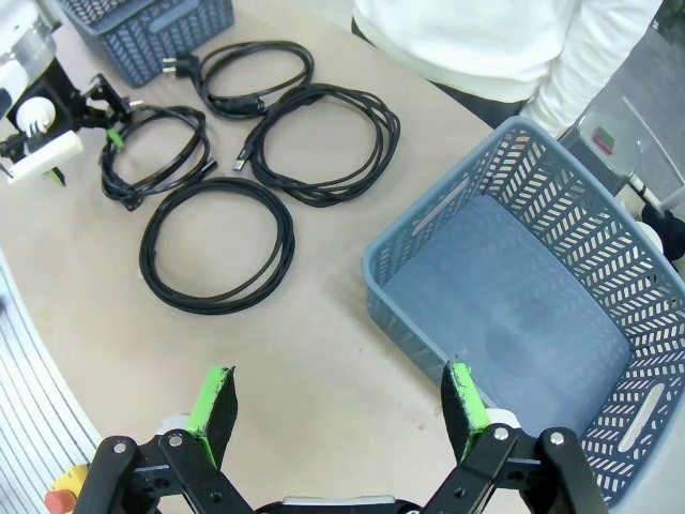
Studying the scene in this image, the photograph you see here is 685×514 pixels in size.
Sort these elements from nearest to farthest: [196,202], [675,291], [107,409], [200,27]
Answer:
[675,291] < [107,409] < [196,202] < [200,27]

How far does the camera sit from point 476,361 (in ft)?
1.22

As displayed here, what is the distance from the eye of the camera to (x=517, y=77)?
1.420ft

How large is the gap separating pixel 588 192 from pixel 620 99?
2046 mm

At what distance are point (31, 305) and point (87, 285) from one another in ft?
0.33

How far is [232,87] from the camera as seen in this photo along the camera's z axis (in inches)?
18.81

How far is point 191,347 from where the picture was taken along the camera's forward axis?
37.3cm

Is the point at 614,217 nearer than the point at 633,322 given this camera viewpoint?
Yes

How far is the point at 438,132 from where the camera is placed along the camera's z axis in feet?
1.51

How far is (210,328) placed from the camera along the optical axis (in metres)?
0.38

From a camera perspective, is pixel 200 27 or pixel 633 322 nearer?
pixel 633 322

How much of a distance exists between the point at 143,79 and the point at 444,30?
426mm

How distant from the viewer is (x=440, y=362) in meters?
0.27

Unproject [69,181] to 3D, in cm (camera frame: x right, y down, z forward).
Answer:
(-37.8, -11.6, 43.3)

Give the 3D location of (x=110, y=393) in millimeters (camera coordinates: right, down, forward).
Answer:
(-253, 139, 353)

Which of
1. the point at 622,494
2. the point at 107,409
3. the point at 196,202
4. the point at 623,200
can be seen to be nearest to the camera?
the point at 622,494

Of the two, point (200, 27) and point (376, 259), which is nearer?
point (376, 259)

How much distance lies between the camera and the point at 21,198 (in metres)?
0.43

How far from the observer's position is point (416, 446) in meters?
0.35

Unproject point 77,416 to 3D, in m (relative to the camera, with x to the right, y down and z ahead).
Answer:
(-0.414, 0.235, 0.473)

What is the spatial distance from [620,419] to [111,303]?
1.846 ft

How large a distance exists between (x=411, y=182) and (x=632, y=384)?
345 mm

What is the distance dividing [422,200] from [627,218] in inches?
7.79
